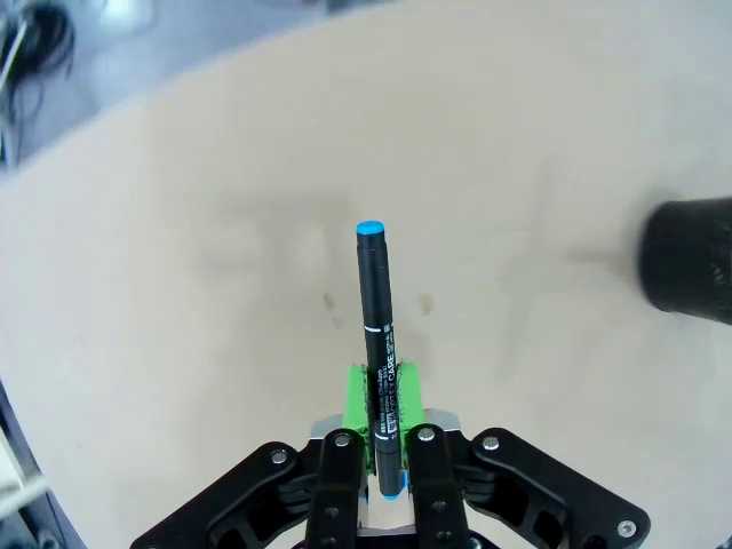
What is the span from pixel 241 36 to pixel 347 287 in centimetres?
117.5

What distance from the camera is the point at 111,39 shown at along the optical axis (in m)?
1.076

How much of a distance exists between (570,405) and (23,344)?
1.393 feet

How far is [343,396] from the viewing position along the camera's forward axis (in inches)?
10.01

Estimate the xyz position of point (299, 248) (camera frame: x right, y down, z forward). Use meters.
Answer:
(-0.040, -0.019, 0.244)

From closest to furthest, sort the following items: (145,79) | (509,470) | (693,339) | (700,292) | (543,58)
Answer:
(509,470) < (700,292) < (543,58) < (693,339) < (145,79)

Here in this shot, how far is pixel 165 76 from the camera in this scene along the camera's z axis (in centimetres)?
109.1

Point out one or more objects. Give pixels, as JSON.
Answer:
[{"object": "pen", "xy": [374, 309]}]

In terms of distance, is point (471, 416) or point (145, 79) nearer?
point (471, 416)

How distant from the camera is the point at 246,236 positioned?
0.801 feet

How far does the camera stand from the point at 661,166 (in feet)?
0.765

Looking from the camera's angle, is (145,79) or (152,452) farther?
(145,79)

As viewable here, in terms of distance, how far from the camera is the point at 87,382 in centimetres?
25.8

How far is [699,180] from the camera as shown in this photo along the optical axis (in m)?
0.233

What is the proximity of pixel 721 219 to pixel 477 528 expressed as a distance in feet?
0.866

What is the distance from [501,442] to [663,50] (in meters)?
0.313

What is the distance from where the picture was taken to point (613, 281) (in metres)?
0.244

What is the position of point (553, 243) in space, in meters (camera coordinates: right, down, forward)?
(0.117, -0.023, 0.242)
